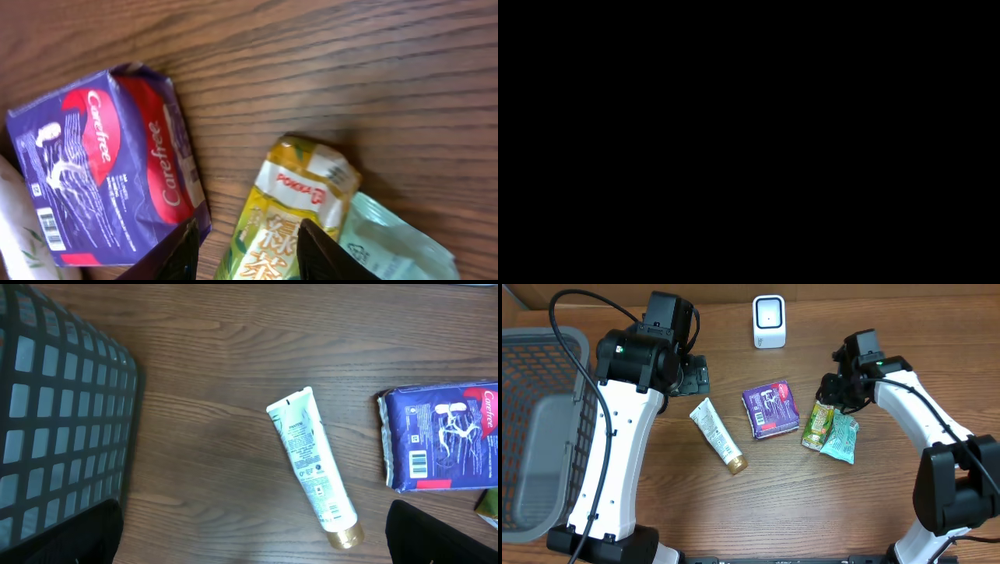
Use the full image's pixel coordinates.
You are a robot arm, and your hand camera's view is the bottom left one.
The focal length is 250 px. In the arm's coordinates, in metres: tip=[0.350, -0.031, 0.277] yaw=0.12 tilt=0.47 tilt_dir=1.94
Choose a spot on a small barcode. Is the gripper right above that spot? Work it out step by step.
Small barcode: at (418, 463)
Spot straight below the gripper: (273, 446)
Error right in the image ≈ 0.175 m
Error up in the image ≈ -0.011 m
Image right, in the arm's axes = (cos(yaw), sin(yaw)) = (cos(0.12), sin(0.12)) = (0.993, 0.120)
Image up, in the arm's axes = (-sin(yaw), cos(yaw)) = (-0.120, 0.993)
Move = error right × image right + error up × image up = 0.175 × (0.993, 0.120) + (-0.011) × (-0.120, 0.993) = (0.175, 0.010) m
Target = tip + move = (0.350, -0.031) + (0.175, 0.010) = (0.525, -0.021) m
Distance to move = √(0.175² + 0.010²) = 0.175 m
Lined up (within 0.02 m)? 0.175 ≥ 0.02, so no
